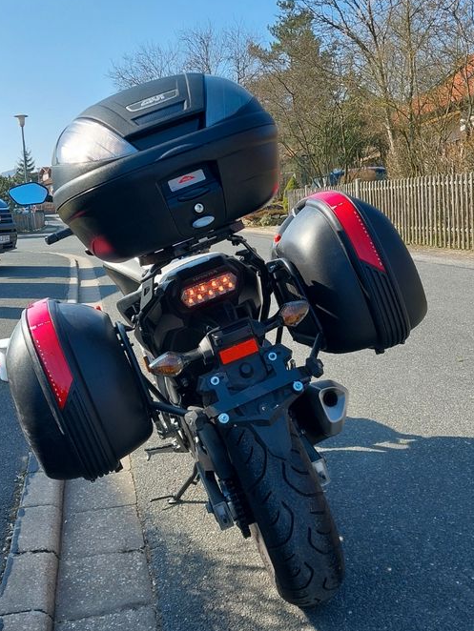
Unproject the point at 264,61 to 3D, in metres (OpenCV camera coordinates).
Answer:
(1.18, -10.83, 31.36)

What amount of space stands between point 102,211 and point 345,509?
1.68 meters

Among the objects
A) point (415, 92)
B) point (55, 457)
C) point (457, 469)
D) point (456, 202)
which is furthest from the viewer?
point (415, 92)

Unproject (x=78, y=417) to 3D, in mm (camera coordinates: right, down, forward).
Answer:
(-483, 313, 2263)

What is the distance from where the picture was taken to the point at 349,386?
206 inches

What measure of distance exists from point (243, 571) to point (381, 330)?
42.5 inches

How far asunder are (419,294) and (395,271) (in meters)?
0.16

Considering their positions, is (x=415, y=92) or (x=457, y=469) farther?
(x=415, y=92)

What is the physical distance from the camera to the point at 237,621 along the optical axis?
2.53m

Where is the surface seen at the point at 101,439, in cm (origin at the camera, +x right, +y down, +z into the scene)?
(-42, 39, 230)

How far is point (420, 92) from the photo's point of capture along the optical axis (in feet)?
66.4

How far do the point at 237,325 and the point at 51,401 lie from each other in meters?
0.64

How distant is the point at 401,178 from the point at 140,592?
648 inches

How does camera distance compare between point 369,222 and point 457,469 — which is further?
point 457,469

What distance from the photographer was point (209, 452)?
91.8 inches

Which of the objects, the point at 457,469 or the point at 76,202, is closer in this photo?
the point at 76,202

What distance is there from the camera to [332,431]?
2.49 metres

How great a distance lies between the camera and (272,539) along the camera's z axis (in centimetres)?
224

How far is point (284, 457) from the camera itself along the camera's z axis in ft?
7.41

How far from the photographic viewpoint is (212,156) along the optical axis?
2462 millimetres

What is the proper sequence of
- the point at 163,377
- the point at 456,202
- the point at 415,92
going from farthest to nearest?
the point at 415,92, the point at 456,202, the point at 163,377

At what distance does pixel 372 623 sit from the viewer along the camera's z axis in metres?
2.43

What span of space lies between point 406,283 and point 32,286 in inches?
377
